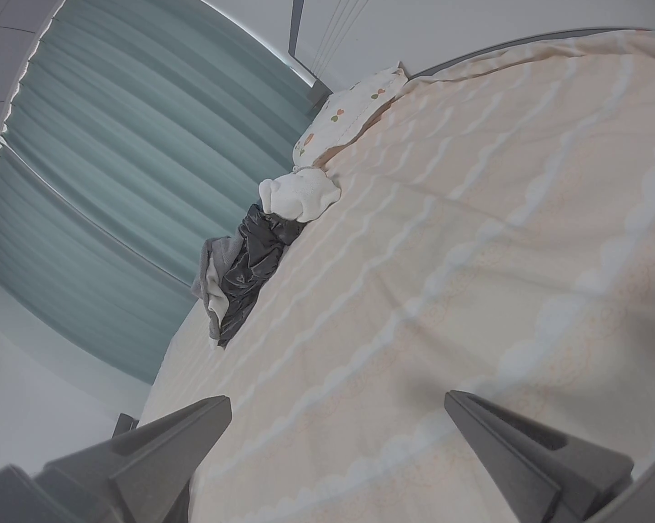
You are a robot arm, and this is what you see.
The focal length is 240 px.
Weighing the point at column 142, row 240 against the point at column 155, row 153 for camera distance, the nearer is the point at column 155, row 153.
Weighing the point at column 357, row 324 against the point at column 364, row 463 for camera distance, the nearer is the point at column 364, row 463.
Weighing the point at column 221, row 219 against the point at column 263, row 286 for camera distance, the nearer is the point at column 263, row 286.
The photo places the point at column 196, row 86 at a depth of 117.4 centimeters.
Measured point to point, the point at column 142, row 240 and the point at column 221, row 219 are 66.5 centimeters apart.
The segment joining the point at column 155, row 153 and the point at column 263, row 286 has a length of 151.7 centimeters.
